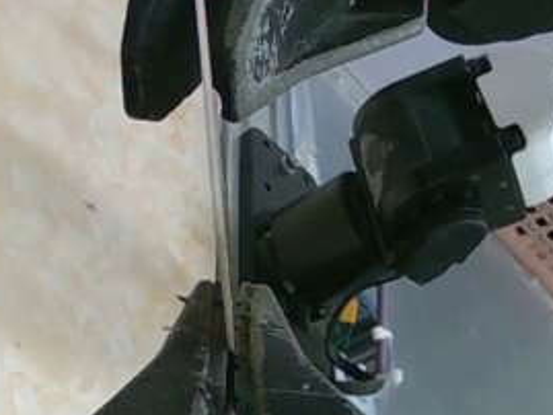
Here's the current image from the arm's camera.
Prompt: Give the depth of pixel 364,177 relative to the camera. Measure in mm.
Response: 460 millimetres

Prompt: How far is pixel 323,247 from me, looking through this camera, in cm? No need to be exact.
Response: 47 centimetres

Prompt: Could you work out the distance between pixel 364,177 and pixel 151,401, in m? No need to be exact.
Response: 0.37 metres

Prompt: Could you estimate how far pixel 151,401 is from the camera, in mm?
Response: 94 millimetres

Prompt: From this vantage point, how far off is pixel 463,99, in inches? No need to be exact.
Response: 17 inches

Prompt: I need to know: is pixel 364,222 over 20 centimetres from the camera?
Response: yes

